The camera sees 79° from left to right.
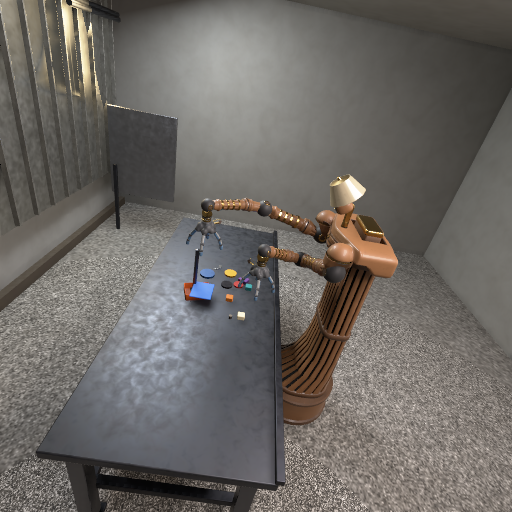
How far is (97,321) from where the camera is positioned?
2.98m

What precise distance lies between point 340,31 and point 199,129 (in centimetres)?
230.6

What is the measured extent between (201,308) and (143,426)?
0.85 meters

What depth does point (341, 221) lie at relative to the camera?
195.6 centimetres

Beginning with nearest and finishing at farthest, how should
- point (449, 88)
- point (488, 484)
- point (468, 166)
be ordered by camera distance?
point (488, 484) → point (449, 88) → point (468, 166)

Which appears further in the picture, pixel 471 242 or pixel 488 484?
pixel 471 242

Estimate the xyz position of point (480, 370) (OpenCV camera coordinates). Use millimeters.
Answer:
(2412, 1230, 3342)

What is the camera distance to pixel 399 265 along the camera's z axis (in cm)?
514.5

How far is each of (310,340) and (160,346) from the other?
3.590 feet

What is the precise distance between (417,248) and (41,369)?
5651 mm

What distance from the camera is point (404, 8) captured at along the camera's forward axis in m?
3.25

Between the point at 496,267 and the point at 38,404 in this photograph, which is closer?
the point at 38,404

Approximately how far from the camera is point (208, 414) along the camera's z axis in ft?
4.94

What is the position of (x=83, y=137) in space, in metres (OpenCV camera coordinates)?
(-2.046, -1.406, 3.689)

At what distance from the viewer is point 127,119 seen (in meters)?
3.82

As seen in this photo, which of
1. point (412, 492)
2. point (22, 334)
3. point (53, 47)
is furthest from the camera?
point (53, 47)

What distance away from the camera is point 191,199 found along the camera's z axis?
17.419ft

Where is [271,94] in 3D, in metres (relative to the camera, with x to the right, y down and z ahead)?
(0.222, -2.315, 4.457)

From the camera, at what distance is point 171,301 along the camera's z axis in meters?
2.15

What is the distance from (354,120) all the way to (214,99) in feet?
6.80

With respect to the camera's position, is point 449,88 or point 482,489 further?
point 449,88

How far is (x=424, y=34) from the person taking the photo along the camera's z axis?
4.03 m

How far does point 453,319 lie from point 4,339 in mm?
4938
